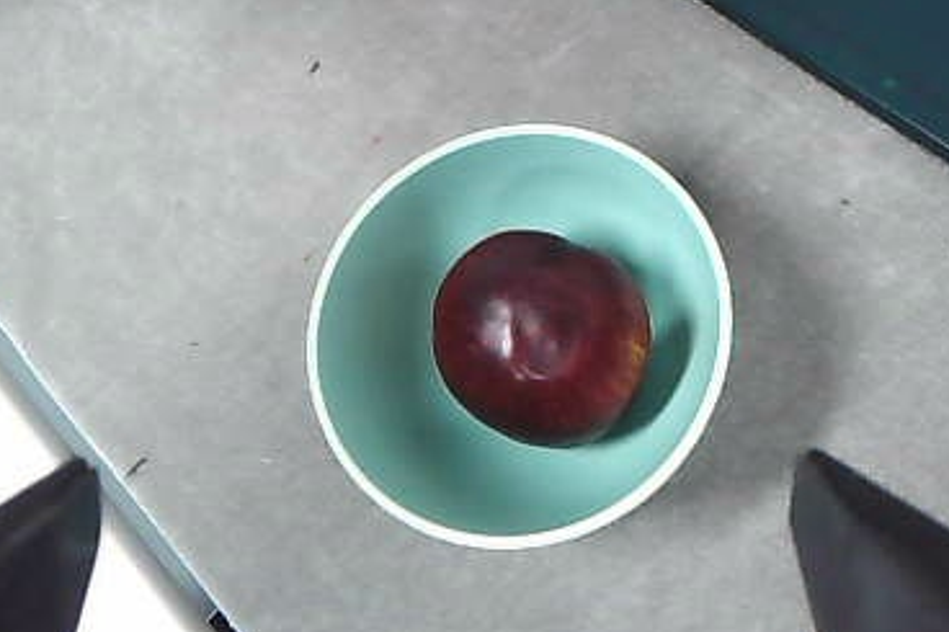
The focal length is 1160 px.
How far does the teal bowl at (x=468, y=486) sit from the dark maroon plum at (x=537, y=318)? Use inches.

~2.3 inches

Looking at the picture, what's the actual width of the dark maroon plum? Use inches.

~2.4 inches

